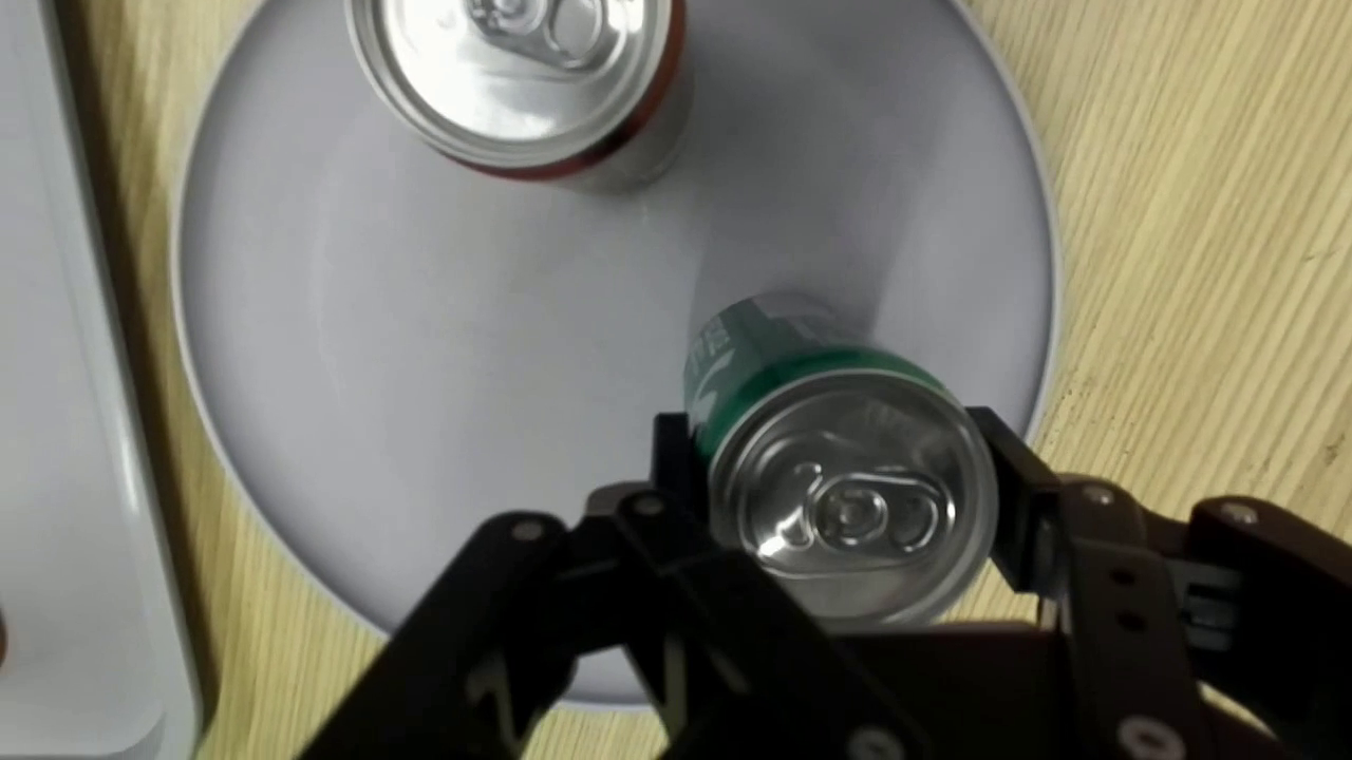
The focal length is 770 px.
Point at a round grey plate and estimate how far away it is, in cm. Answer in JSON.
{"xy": [438, 315], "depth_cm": 24.7}
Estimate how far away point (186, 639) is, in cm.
26.8
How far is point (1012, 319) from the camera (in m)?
0.23
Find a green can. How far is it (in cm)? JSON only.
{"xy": [838, 439], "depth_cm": 14.2}
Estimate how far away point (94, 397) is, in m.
0.26
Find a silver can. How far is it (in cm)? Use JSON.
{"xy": [537, 86], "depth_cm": 13.0}
